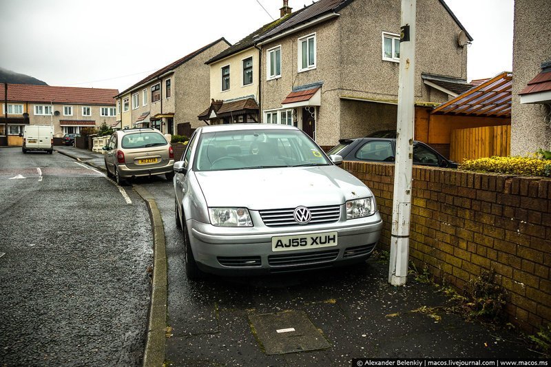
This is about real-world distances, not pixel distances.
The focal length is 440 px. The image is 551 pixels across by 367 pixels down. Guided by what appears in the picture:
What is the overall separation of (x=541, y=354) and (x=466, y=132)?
1358 centimetres

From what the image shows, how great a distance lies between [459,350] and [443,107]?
13017 millimetres

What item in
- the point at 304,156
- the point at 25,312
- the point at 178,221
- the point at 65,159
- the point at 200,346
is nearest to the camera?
the point at 200,346

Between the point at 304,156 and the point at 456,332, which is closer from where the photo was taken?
the point at 456,332

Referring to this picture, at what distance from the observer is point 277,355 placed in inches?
118

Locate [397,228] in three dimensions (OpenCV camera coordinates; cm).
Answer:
(117, 43, 424)

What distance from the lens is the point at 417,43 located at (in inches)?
745

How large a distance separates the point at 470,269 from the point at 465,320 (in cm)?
50

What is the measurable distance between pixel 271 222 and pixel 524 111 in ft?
24.4

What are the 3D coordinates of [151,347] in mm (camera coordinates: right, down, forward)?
(-874, 1152, 3107)

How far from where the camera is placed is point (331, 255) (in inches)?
158

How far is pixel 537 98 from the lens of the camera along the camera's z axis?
7.80 metres

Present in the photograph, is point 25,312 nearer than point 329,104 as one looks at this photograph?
Yes

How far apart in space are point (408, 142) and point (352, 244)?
1.10 metres

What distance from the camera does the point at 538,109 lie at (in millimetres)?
8664

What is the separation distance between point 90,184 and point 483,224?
12.5 meters

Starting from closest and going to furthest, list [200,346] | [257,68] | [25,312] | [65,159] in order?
[200,346], [25,312], [257,68], [65,159]

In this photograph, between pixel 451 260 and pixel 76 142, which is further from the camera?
pixel 76 142

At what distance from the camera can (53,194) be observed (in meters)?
11.2

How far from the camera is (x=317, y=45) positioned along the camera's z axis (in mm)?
18234

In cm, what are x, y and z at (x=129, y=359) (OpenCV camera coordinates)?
(-101, 121, 304)

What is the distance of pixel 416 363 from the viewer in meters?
2.89

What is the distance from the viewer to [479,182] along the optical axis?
145 inches
